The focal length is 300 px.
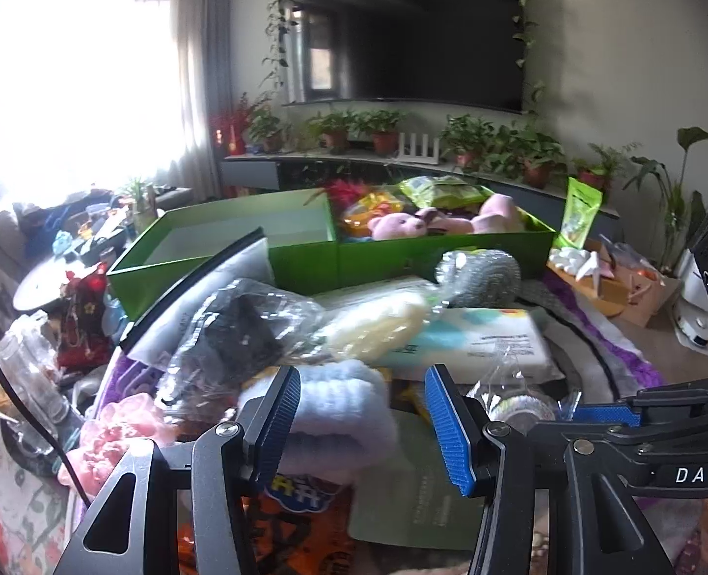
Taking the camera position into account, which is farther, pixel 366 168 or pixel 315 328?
pixel 366 168

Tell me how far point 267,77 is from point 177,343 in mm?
2381

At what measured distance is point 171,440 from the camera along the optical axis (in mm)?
135

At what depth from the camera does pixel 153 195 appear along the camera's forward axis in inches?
35.29

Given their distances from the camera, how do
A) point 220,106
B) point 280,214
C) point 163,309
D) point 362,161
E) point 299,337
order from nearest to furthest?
point 299,337, point 163,309, point 280,214, point 362,161, point 220,106

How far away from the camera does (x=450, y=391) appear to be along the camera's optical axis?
0.308 feet

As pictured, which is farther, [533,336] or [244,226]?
[244,226]

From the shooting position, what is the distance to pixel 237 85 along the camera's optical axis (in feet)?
6.66

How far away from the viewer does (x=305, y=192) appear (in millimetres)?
437

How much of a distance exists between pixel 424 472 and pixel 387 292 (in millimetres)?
148

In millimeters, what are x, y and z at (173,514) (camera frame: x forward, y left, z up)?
(51, 47, -58)

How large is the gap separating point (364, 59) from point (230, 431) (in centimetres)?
196.2

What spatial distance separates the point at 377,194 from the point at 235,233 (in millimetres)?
234

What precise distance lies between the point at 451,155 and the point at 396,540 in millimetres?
1586

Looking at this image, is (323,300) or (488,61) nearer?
(323,300)

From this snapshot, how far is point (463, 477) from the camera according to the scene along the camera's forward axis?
0.212 ft

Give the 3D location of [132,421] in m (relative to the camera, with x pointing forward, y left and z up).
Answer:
(0.132, 0.134, -0.079)

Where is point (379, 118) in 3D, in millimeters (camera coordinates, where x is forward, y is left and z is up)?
(1470, -131, 927)

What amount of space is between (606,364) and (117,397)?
471 mm

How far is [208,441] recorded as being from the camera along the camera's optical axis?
0.217ft

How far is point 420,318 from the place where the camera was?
0.17 meters

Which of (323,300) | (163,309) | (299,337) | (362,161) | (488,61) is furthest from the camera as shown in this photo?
(362,161)

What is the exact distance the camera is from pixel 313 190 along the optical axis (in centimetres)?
43.7
